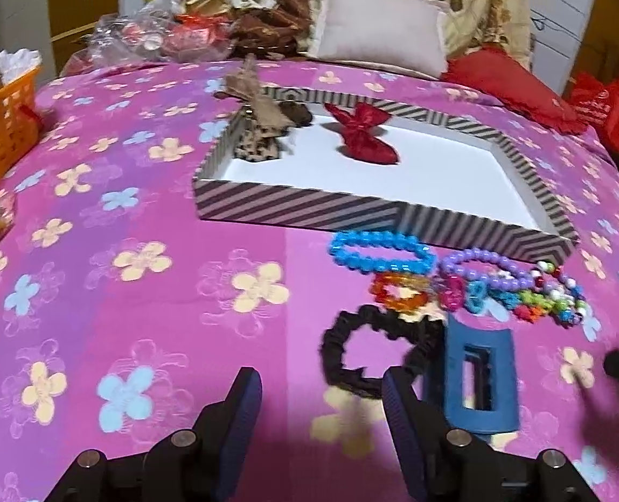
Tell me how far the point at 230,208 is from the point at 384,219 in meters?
0.113

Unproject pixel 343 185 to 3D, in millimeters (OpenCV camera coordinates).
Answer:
(30, -59, 296)

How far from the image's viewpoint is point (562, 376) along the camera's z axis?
0.173 metres

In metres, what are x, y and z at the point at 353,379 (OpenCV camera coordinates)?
(0.023, 0.067, 0.165)

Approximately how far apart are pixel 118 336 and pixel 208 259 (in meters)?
0.081

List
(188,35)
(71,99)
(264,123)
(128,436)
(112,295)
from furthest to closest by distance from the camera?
(188,35)
(71,99)
(264,123)
(112,295)
(128,436)

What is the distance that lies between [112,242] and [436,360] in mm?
243

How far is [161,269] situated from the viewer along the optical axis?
21.4cm

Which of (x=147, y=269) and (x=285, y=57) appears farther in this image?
(x=285, y=57)

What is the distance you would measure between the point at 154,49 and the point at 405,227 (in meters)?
0.859

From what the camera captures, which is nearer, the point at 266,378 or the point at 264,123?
the point at 266,378

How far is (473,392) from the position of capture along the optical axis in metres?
0.159

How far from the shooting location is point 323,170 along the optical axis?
12.23 inches

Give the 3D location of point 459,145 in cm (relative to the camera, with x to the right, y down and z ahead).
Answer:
(19.8, -14.7, 39.6)

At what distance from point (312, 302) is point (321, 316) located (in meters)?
0.012

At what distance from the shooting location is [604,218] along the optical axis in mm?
353

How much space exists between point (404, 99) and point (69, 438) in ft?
1.906

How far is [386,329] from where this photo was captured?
191mm

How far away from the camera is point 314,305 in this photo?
0.666ft

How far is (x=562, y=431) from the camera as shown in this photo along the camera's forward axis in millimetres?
143

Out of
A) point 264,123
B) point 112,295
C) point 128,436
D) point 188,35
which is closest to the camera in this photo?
point 128,436

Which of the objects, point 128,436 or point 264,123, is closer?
point 128,436

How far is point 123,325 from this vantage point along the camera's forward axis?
180 millimetres
